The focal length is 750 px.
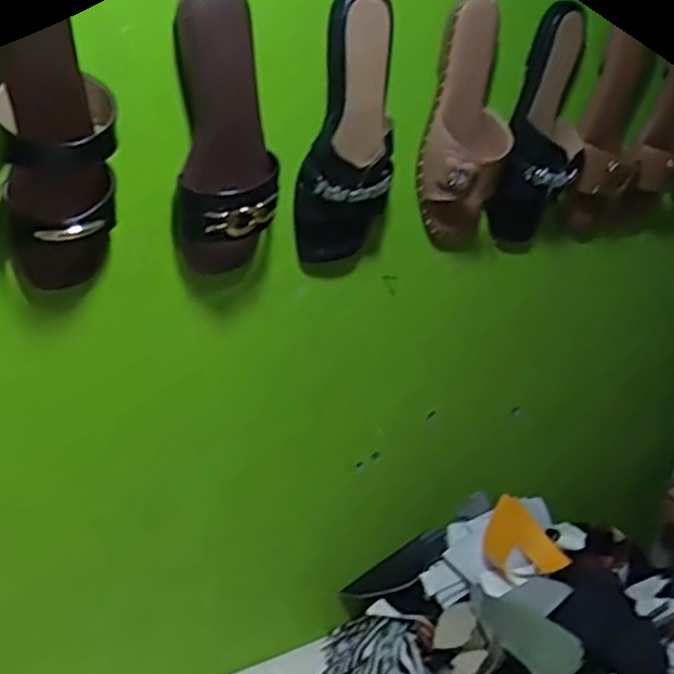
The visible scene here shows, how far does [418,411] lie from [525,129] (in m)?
0.663

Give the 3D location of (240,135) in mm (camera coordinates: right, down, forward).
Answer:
(-83, -172, 651)

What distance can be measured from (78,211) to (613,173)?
577mm

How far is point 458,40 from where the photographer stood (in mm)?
722

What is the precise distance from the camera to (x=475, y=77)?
0.734 meters

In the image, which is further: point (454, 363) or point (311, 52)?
point (454, 363)

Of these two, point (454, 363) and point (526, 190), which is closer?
point (526, 190)

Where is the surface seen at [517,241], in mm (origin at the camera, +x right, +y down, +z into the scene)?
(210, -111, 889)

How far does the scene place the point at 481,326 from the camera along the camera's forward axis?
127.2 cm

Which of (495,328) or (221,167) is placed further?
(495,328)

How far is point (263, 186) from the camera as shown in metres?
0.672

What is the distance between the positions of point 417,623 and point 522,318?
56.6 centimetres

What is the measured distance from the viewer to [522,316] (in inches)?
49.73

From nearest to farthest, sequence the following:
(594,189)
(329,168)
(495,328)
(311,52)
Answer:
(329,168), (311,52), (594,189), (495,328)

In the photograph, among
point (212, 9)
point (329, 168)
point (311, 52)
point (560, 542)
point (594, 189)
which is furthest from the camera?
point (560, 542)

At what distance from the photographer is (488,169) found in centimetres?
76.4

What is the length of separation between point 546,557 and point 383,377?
421 millimetres

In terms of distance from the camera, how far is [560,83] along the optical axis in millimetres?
796

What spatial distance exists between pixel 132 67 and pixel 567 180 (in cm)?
46.6

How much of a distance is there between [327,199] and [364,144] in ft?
0.207

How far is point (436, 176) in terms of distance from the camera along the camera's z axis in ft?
2.518

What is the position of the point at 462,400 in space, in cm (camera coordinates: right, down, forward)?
(23.7, 12.1, 143.6)

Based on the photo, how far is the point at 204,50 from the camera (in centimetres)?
61.8
